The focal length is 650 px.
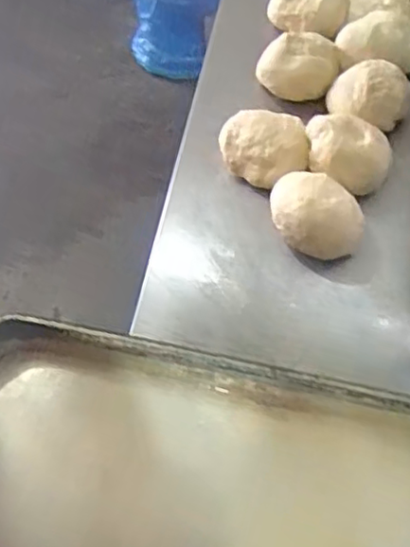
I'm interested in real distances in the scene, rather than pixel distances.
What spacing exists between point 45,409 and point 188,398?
0.302 ft

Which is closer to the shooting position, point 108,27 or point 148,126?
point 148,126

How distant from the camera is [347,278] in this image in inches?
19.56

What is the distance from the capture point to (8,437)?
417 mm

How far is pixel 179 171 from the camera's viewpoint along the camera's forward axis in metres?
0.569

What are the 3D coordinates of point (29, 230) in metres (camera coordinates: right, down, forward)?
(-0.401, -0.100, 1.513)

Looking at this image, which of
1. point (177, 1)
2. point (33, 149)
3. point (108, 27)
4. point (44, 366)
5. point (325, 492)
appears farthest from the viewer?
point (108, 27)

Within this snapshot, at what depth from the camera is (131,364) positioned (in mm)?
413

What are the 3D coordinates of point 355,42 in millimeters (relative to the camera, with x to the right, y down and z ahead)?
(136, -208, 573)

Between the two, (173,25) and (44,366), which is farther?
(173,25)

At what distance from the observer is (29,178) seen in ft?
5.256

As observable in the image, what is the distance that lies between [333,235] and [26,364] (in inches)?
9.20

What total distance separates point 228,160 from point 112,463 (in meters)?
0.261

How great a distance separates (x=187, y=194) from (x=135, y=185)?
0.976m

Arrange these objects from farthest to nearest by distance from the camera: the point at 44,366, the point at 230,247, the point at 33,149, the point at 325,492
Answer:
the point at 33,149, the point at 230,247, the point at 44,366, the point at 325,492

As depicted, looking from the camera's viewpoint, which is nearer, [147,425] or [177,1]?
[147,425]

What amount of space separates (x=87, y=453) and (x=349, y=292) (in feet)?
0.733

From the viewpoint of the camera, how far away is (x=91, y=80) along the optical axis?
176.4 centimetres

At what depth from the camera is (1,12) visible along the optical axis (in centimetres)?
201.7

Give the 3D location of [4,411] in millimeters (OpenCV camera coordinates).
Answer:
(-127, 87, 422)

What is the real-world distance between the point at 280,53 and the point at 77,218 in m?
1.010

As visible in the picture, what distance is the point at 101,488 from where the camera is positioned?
39.8cm

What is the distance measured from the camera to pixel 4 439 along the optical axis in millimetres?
416
